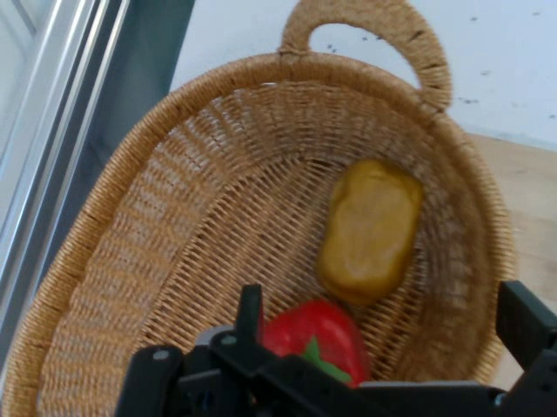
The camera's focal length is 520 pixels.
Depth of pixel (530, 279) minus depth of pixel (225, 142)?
Looks like -2.1 in.
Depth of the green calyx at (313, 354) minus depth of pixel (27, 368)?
Looks like -2.5 in.
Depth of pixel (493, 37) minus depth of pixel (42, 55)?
Looks like -9.8 in.
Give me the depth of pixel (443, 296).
Roughly 12.7 in.
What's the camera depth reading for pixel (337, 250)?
The depth is 12.2 in.
